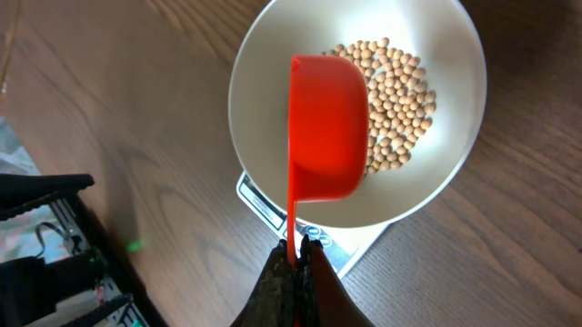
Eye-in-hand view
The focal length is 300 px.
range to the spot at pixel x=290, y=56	24.2 centimetres
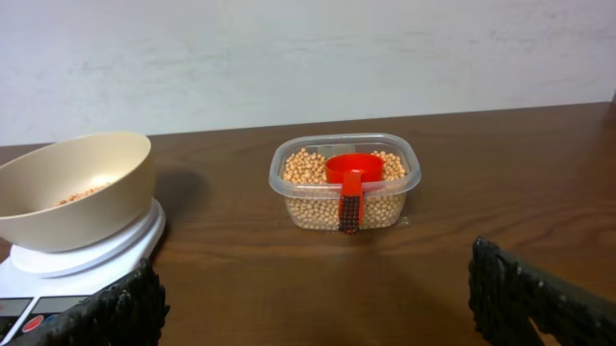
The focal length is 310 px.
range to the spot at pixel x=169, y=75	57.1 centimetres
